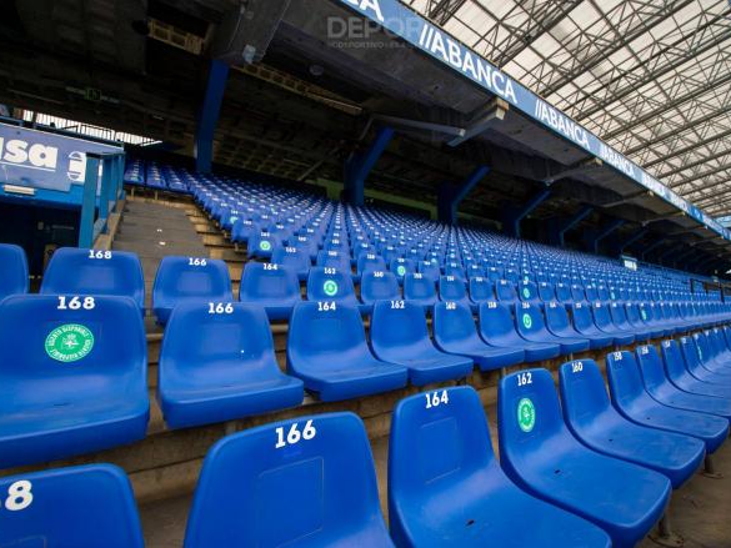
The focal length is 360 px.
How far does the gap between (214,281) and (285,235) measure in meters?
2.11

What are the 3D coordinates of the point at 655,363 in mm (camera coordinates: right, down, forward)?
(1870, 580, 2265)

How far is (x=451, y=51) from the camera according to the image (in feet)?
20.9

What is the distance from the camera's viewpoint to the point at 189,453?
1311 millimetres

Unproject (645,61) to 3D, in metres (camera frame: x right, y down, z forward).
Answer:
(9.53, -7.22, 11.96)

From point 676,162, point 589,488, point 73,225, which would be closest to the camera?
point 589,488

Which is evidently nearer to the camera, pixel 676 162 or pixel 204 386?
pixel 204 386

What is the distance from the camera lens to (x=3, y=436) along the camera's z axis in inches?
33.9

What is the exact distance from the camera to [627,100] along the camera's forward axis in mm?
13914

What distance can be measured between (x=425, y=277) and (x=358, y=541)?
2.71 m

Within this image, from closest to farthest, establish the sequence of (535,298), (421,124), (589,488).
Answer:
(589,488), (535,298), (421,124)

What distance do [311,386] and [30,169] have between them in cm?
321

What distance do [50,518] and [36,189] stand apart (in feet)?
11.6

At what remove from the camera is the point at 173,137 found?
12.6 metres

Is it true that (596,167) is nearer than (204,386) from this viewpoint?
No

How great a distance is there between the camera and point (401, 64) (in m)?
6.49

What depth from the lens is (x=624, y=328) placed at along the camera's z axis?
401cm

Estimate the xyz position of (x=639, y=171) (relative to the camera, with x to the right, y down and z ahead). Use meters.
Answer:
(8.66, -3.24, 11.13)

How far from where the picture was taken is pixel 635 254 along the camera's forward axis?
21485 millimetres

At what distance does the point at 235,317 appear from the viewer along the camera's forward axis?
1697 millimetres

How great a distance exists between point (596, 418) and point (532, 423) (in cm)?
53

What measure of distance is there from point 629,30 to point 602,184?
15.2 feet

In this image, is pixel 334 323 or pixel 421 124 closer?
pixel 334 323
